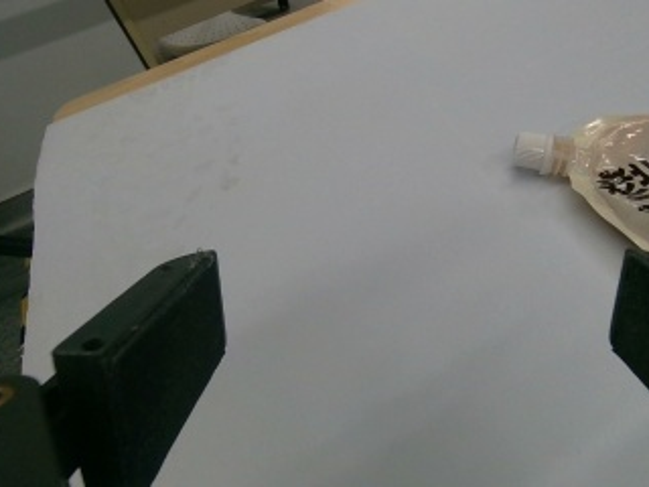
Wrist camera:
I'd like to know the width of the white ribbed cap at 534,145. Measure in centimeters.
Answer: Approximately 1.7 centimetres
